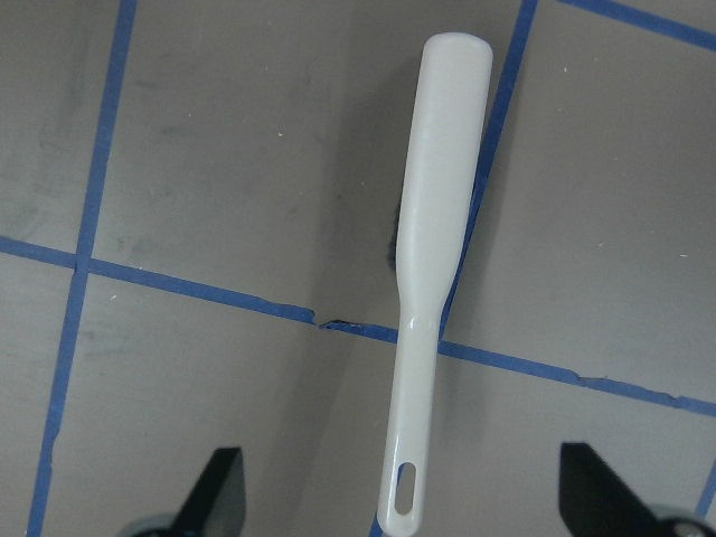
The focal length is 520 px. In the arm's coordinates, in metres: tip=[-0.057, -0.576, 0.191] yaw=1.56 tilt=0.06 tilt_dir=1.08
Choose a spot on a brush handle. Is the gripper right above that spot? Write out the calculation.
Brush handle: at (451, 95)
Going straight down, the gripper lands at: (364, 320)
Gap right in the image ≈ 0.048 m
Gap up in the image ≈ 0.137 m
Image right, in the arm's axes = (cos(yaw), sin(yaw)) = (cos(1.56), sin(1.56)) = (0.011, 1.000)
Image up, in the arm's axes = (-sin(yaw), cos(yaw)) = (-1.000, 0.011)
Move = gap right × image right + gap up × image up = 0.048 × (0.011, 1.000) + 0.137 × (-1.000, 0.011) = (-0.136, 0.050) m
New position = tip + move = (-0.057, -0.576) + (-0.136, 0.050) = (-0.193, -0.526) m
Length of the move = √((-0.136)² + 0.050²) = 0.145 m
Lined up (within 0.02 m)? 0.145 ≥ 0.02, so no
